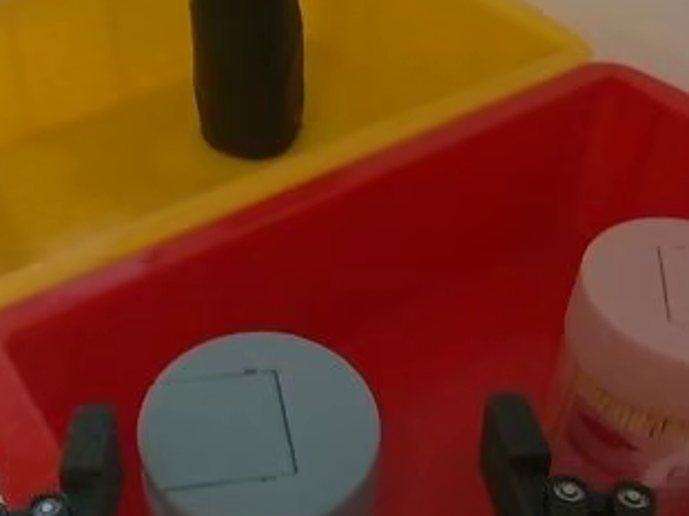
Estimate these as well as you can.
Prompt: what is distance of the spot at pixel (656, 326) to the camera
Tell me briefly.
Response: Somewhere near 20.7 cm.

Prompt: camera distance: the spot at pixel (393, 145) less than the spot at pixel (242, 52)? True or false?
Response: True.

Prompt: Order the spot at pixel (25, 71) and the spot at pixel (282, 266) by distance to the camera: which is closest? Tell me briefly.
Response: The closer one is the spot at pixel (282, 266).

Prompt: Between the spot at pixel (255, 450) and the spot at pixel (242, 52), how far is it? Tell me briefly.
Response: About 20.8 cm apart.

Prompt: Depth to the spot at pixel (229, 125), please. Tell me briefly.
Response: The depth is 36.7 cm.

Prompt: Tell me the distance between the spot at pixel (25, 71) and the spot at pixel (656, 326). Tell me briefly.
Response: Somewhere around 28.3 cm.

Prompt: Distance of the spot at pixel (393, 145) relative to the spot at pixel (282, 266)? Tell me briefly.
Response: It's about 5.3 cm.

Prompt: Depth estimate for the spot at pixel (255, 450), please. Tell me briefly.
Response: About 17.5 cm.

